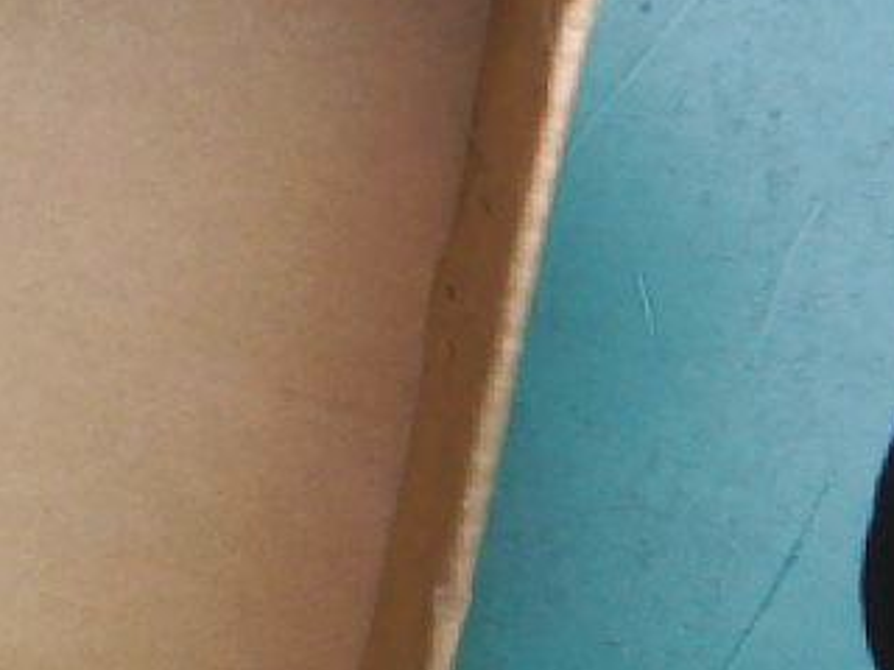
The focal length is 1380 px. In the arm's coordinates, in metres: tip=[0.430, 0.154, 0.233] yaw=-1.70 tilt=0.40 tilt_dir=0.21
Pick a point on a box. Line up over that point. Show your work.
Box: at (62, 90)
Where the gripper would land: (448, 331)
Offset right in the image ≈ -0.079 m
Offset up in the image ≈ 0.042 m
Image right, in the arm's axes = (cos(yaw), sin(yaw)) = (cos(-1.70), sin(-1.70)) = (-0.129, -0.992)
Image up, in the arm's axes = (-sin(yaw), cos(yaw)) = (0.992, -0.129)
Move = offset right × image right + offset up × image up = -0.079 × (-0.129, -0.992) + 0.042 × (0.992, -0.129) = (0.052, 0.073) m
Goal = tip + move = (0.430, 0.154) + (0.052, 0.073) = (0.482, 0.227) m
Distance to move = √(0.052² + 0.073²) = 0.090 m
Lined up to begin with (within 0.02 m)? 0.090 ≥ 0.02, so no
